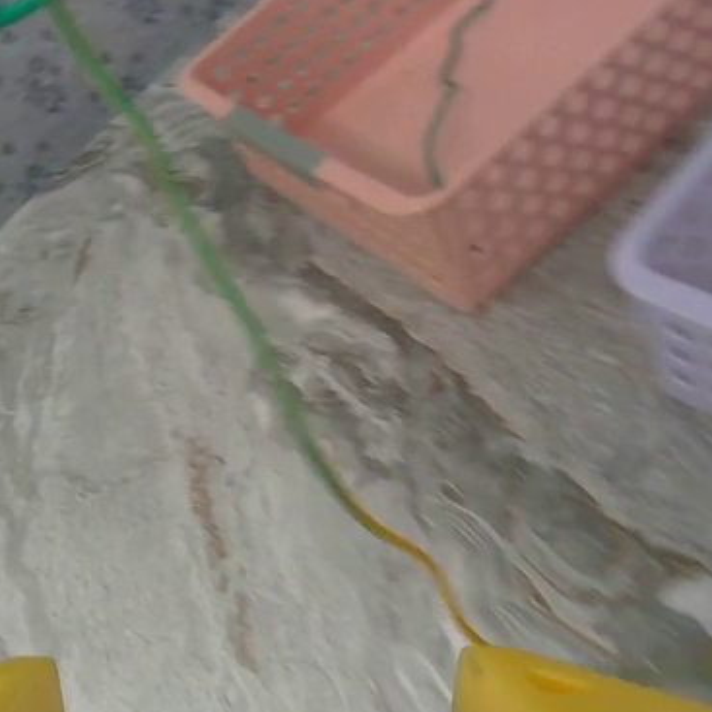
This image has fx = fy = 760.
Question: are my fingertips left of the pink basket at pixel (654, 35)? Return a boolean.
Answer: True

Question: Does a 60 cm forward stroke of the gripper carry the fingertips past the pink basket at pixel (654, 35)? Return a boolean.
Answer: True

